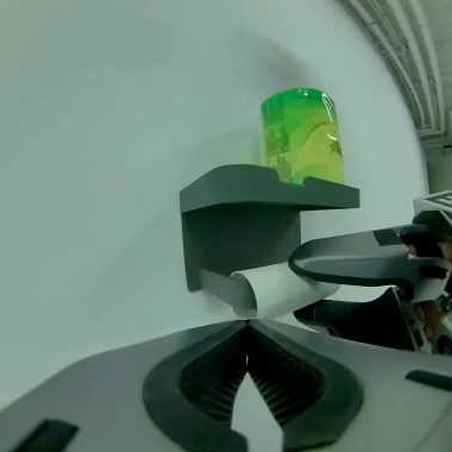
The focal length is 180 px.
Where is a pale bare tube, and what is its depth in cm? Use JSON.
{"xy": [278, 290], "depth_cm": 11.4}
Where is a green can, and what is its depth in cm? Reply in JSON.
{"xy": [302, 140], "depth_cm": 14.6}
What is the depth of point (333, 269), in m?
0.106
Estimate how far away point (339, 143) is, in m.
0.157
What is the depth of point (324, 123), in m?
0.147
